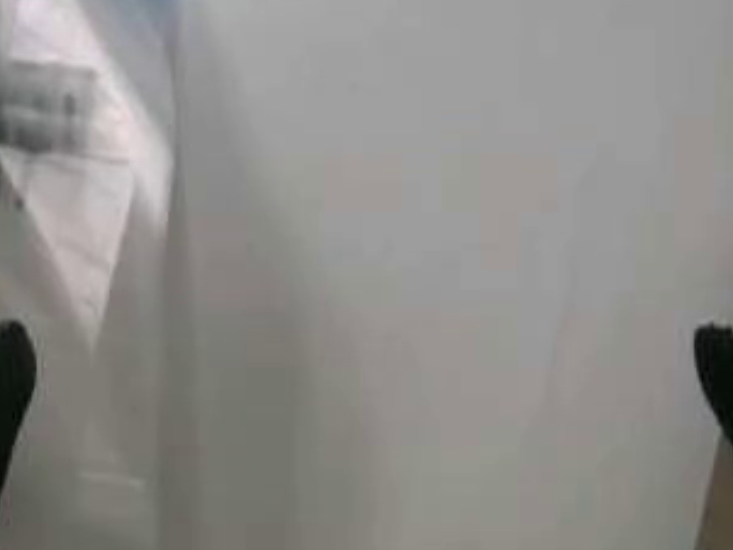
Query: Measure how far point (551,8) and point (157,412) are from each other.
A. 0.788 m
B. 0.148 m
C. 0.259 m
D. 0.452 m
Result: C
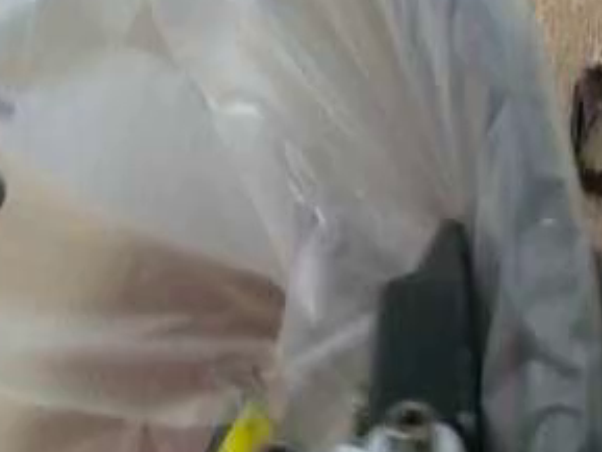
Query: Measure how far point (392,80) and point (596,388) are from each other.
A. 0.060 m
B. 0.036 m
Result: A
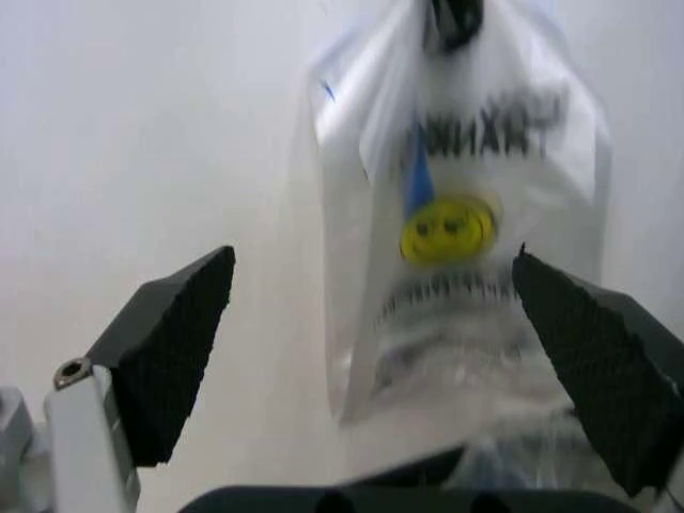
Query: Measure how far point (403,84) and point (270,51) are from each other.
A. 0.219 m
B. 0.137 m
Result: B
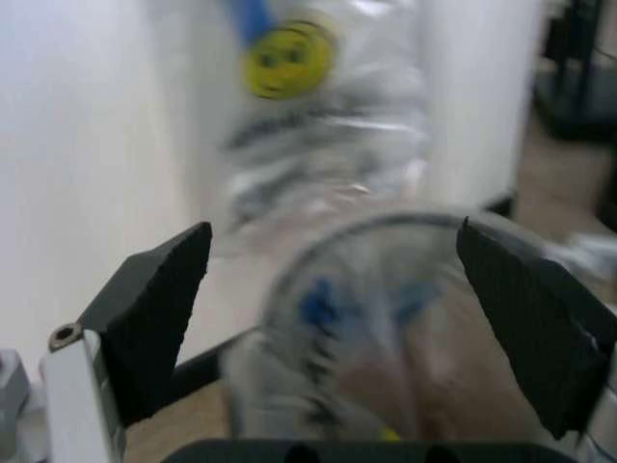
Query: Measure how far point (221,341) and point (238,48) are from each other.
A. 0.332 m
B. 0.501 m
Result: A
